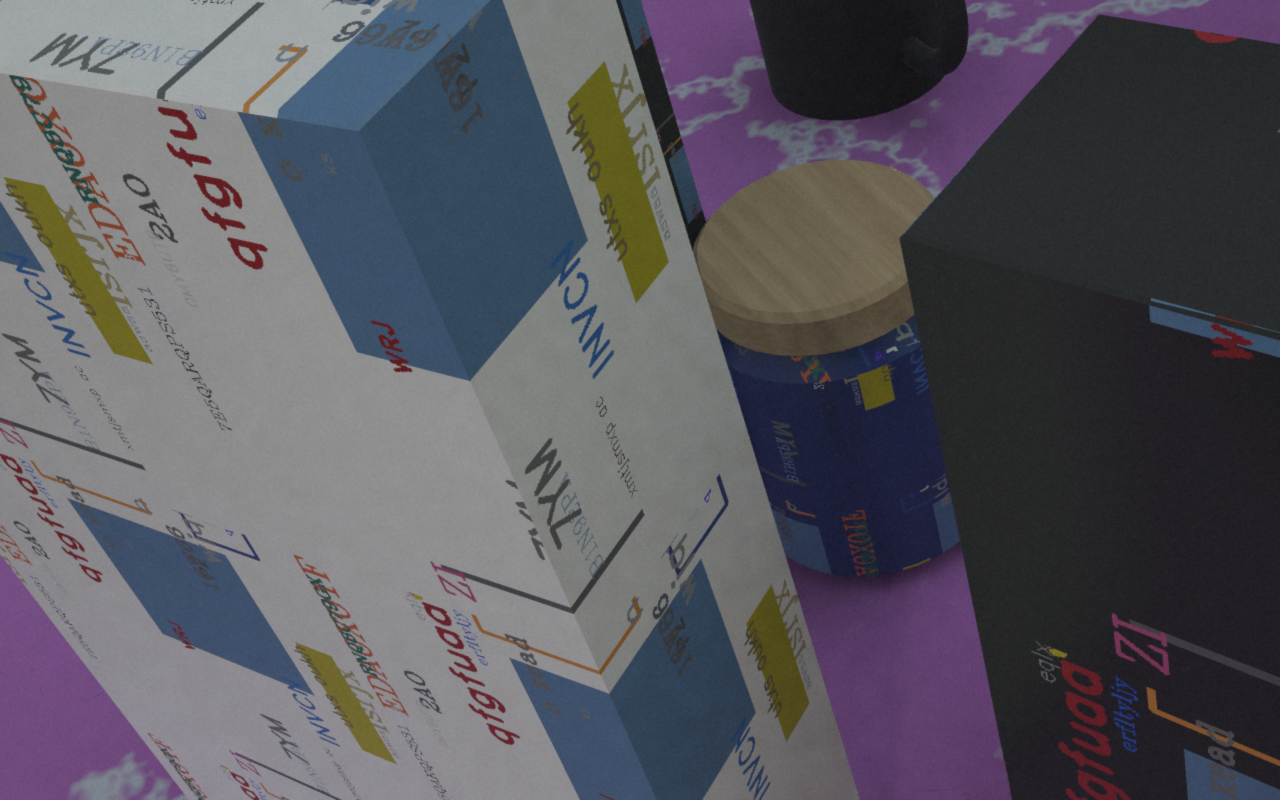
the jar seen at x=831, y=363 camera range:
0.436 m
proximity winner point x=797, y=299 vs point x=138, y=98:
point x=138, y=98
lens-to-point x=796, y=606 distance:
0.340 m
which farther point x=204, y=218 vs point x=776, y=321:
point x=776, y=321
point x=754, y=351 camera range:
0.445 m
